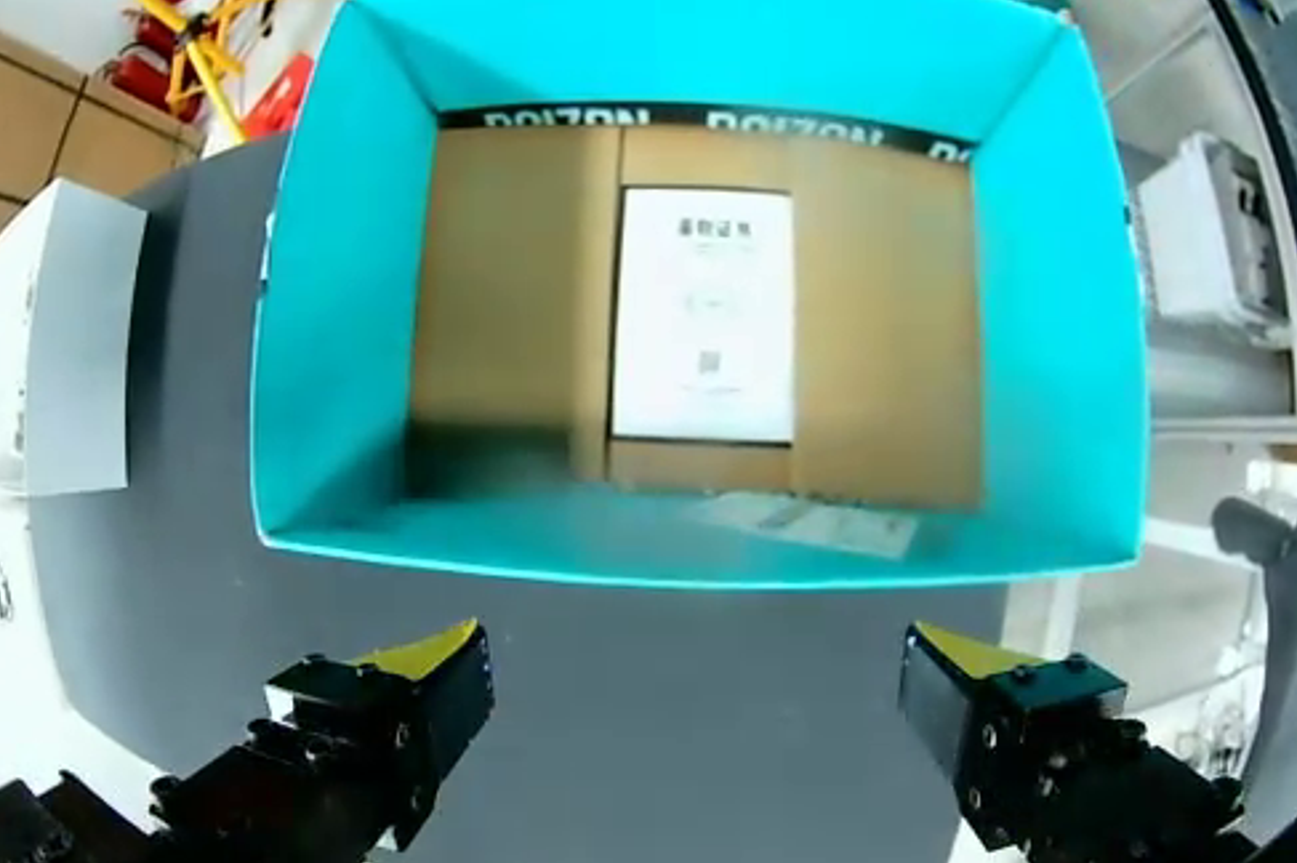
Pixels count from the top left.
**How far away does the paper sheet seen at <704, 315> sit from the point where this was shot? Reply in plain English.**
Maybe 34.6 centimetres.

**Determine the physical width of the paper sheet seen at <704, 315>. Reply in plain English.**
11.1 centimetres, roughly.

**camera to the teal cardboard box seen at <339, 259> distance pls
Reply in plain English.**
24.7 centimetres.

